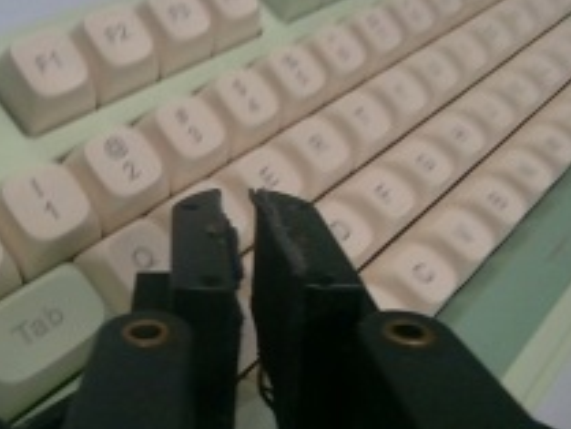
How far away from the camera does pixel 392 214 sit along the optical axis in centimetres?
14.4

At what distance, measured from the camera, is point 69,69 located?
4.69 inches

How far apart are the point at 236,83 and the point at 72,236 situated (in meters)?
0.057

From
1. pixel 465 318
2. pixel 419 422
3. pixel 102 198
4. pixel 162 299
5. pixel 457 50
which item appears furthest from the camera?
pixel 457 50

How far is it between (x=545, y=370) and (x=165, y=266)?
9.5cm

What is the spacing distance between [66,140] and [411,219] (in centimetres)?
8.3

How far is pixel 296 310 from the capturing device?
80mm

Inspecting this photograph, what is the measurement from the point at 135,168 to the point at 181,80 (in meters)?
0.035

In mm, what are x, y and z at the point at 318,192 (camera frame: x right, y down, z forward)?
(7, -5, 143)

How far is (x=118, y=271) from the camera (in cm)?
10.5

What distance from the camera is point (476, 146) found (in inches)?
6.80

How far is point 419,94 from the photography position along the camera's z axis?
17.3cm

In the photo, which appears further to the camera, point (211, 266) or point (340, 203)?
point (340, 203)

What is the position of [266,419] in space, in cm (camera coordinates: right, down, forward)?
(-0.3, 3.3, 9.5)

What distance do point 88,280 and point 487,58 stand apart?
14.9 cm

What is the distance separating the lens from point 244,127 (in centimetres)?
13.6

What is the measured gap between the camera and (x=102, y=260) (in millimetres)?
105

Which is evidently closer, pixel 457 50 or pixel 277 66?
pixel 277 66

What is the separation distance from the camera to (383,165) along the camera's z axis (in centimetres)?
15.6

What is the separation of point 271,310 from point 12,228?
49 millimetres

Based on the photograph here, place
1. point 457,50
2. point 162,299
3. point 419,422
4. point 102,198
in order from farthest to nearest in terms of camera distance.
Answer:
point 457,50, point 102,198, point 162,299, point 419,422

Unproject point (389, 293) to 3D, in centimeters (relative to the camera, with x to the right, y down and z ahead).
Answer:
(2.1, 1.7, 13.2)

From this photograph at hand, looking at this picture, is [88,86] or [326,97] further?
[326,97]
